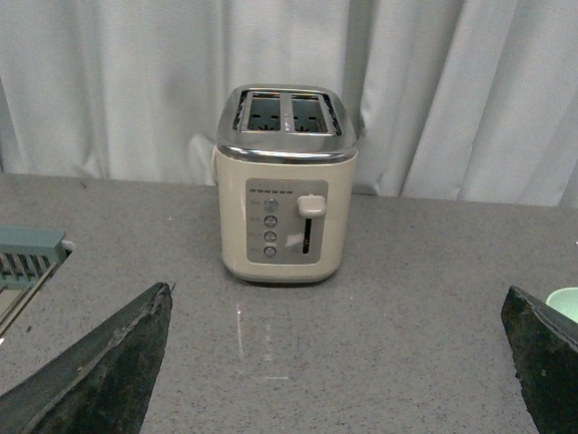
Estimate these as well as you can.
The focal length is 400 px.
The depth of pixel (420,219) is 0.651 meters.
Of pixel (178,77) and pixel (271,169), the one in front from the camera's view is pixel (271,169).
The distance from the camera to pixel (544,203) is 0.708 meters.
